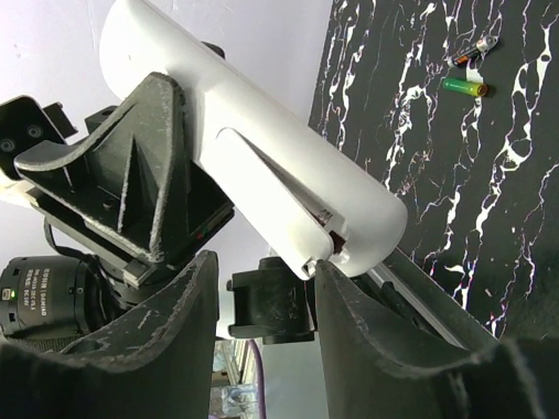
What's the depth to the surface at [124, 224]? Roughly 7.6 inches.
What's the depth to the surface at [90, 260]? Roughly 10.9 inches.
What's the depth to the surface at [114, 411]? Roughly 1.8 inches.
